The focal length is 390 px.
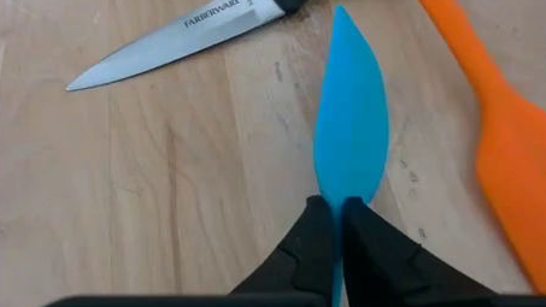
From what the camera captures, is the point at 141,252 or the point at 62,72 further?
the point at 62,72

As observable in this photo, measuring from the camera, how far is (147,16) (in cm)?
12.7

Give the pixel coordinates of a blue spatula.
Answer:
[350, 127]

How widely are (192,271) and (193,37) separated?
0.230 feet

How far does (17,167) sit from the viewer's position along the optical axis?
0.373 feet

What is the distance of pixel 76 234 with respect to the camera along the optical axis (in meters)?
0.103

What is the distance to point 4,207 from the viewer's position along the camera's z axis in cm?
11.0

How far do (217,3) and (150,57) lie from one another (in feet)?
0.091

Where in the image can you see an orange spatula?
[545, 189]

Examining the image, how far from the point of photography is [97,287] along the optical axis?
9.7cm

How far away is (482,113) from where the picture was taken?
0.099 metres

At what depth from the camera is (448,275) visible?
0.061 meters

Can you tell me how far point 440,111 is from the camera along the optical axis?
4.06 inches

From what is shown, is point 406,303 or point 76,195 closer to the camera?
point 406,303

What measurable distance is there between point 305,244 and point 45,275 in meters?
0.069

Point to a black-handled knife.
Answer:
[219,12]

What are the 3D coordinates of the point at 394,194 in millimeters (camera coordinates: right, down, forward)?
(31, 10, 96)

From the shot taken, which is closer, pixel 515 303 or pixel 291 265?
pixel 515 303

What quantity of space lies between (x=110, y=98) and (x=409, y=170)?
89mm

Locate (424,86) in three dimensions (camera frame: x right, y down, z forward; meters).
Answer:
(0.043, -0.019, 0.107)
